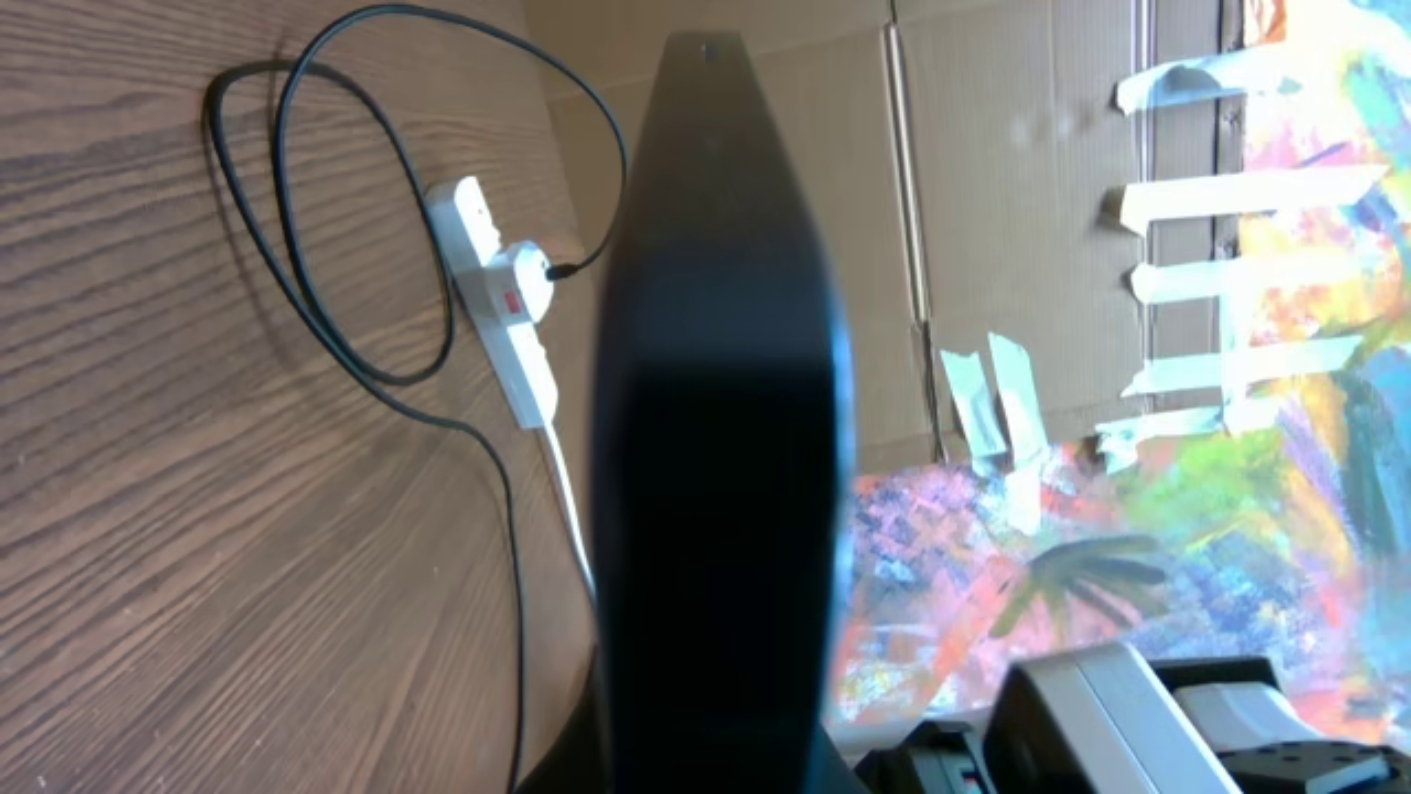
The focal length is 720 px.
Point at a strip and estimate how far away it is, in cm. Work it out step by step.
Pixel: (1310, 356)
Opposite edges: (1134, 379), (1353, 352)
Apparent size = sqrt((1353 - 1134)**2 + (379 - 352)**2) = 221 px
Real size ~ 32.1 cm
Depth = focal length * real size / apparent size = 720 * 32.1 / 221 = 104.6 cm
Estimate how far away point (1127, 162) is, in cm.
93.9
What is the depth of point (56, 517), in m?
0.21
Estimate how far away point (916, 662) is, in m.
1.23
